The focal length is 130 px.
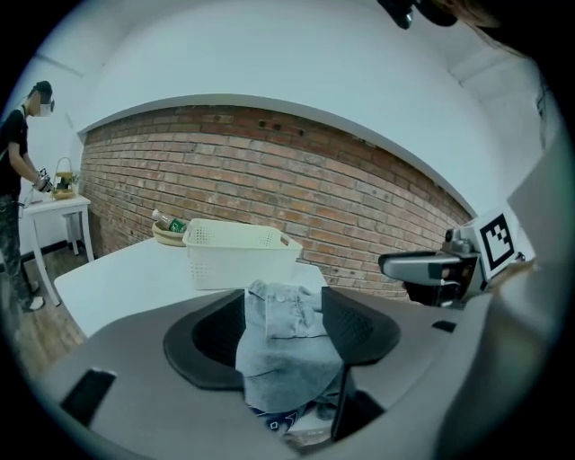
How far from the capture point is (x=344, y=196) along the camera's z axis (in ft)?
2.064

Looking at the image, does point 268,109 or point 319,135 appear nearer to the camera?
point 268,109

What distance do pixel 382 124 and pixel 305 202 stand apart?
1.656 ft

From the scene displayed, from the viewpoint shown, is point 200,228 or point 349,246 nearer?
point 200,228

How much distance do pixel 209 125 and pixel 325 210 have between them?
745 millimetres

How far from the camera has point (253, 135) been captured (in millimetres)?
569

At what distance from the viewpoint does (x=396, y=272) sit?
0.447 ft

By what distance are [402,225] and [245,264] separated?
0.875 m

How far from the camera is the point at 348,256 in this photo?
0.685 metres

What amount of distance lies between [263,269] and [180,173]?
68.1 centimetres

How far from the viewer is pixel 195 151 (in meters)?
0.576

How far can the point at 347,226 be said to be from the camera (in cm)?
65.6

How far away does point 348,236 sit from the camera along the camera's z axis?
66.5 centimetres

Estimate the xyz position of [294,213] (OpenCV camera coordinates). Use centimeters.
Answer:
(4.5, -6.8, 64.2)

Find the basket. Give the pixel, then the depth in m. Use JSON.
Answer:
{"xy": [238, 256], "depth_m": 0.342}

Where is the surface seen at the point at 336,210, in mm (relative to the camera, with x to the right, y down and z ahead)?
(255, -83, 641)

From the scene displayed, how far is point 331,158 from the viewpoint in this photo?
59.4 cm

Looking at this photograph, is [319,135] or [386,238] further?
[386,238]
